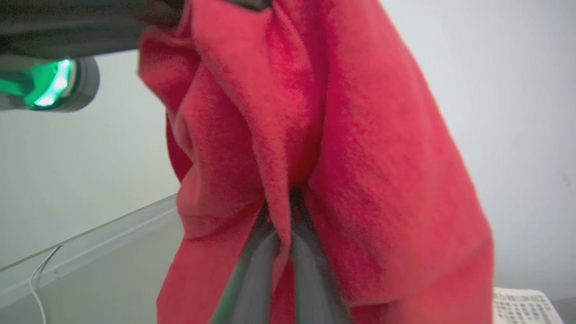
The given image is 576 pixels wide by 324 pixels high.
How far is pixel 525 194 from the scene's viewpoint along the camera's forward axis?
455 mm

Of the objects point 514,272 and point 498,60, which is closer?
point 498,60

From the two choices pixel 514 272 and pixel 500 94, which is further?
pixel 514 272

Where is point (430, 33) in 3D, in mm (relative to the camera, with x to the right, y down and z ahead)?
(319, -322, 467)

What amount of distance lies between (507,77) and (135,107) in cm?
85.5

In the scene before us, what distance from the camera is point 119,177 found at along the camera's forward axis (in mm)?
616

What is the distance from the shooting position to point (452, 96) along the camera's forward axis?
48.3 cm

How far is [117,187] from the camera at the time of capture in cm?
62.2

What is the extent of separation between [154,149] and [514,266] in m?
1.066

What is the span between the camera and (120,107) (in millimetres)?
556

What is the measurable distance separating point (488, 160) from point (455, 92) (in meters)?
0.171

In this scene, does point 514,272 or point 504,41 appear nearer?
point 504,41

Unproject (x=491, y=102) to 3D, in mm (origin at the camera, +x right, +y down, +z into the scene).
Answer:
(435, -161, 445)

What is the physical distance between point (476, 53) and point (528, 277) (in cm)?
54.5

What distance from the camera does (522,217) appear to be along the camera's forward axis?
47.2 cm

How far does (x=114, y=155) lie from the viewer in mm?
581

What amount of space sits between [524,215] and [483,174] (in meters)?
0.128

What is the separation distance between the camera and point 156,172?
30.14 inches

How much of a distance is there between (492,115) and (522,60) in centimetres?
11.2

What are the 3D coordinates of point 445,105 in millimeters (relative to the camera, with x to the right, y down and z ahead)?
(368, -169, 496)

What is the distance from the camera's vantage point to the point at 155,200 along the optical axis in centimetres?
77.5
